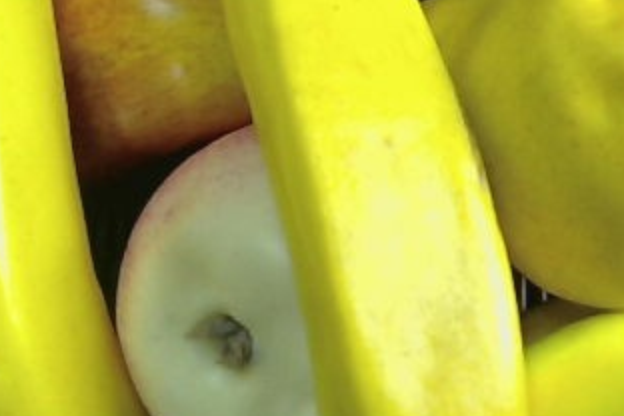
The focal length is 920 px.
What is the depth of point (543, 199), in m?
0.17
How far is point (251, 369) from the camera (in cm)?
19.1
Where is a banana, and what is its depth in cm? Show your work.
Location: (407, 299)
Endpoints: (286, 232), (489, 199)
Size in the image = √((489 − 286)² + (232 − 199)²) = 206 px
Real size ≈ 3.7 cm
Distance from the camera = focal length × real size ÷ size in the image = 920 × 3.7 ÷ 206 = 16.5 cm
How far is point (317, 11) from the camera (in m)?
0.17
